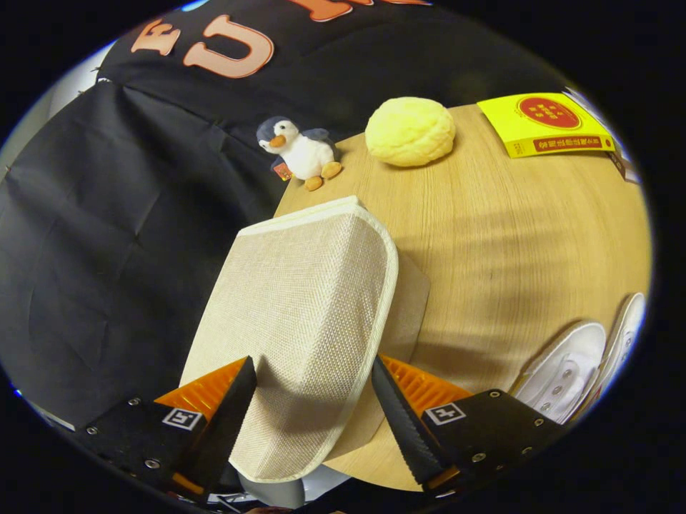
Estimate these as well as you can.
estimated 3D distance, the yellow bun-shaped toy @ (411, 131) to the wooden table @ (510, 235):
0.24 m
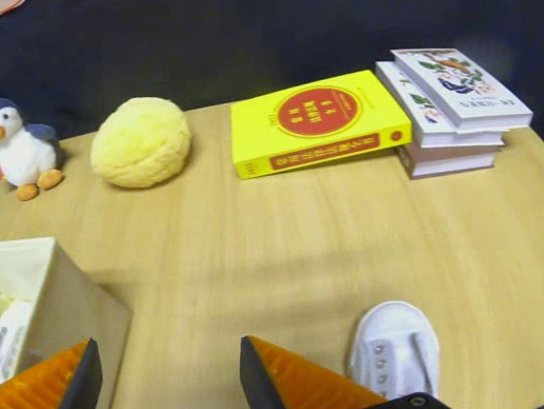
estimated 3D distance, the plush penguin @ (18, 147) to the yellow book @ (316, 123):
0.52 m
